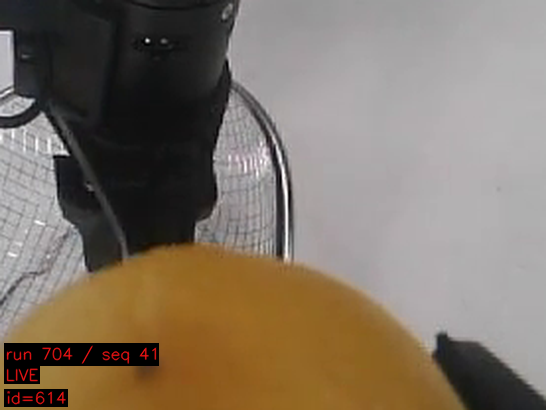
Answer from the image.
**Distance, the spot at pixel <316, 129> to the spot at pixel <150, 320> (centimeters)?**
38.4

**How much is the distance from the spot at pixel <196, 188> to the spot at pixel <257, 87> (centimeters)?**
15.6

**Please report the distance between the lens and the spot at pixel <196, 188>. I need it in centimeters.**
35.1

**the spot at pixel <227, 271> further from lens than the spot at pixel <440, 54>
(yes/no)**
No

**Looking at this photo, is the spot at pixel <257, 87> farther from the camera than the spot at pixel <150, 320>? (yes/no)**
Yes

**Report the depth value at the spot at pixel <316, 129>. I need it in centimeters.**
46.9

